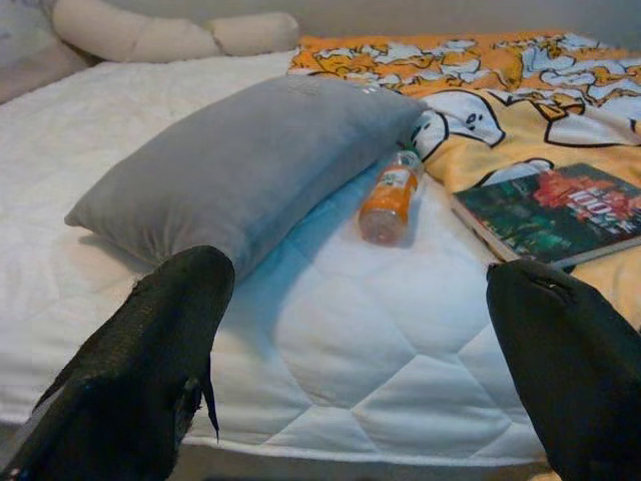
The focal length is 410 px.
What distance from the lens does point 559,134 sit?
575 mm

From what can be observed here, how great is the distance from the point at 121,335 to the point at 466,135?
0.58 meters

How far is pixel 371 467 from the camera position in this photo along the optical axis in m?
0.41

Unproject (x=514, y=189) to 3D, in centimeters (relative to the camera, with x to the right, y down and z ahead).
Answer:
(23.0, -6.3, 49.2)

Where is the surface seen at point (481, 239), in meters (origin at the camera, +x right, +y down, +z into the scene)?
(0.176, -0.002, 0.458)

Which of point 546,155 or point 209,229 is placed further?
point 546,155

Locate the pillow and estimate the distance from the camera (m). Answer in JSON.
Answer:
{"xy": [241, 170], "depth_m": 0.389}

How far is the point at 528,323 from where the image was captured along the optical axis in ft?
0.27

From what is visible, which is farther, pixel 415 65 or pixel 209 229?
pixel 415 65

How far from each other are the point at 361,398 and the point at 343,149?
27.2cm

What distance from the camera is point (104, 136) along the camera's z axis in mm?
799

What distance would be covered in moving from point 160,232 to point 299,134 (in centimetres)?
17.8

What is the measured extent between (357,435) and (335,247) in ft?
0.64

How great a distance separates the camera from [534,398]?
8.1cm

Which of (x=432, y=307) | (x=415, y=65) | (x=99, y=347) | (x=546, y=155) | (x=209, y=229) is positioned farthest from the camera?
(x=415, y=65)

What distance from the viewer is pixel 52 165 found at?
705 mm

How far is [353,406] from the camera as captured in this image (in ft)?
1.28

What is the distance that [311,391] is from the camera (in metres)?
0.39
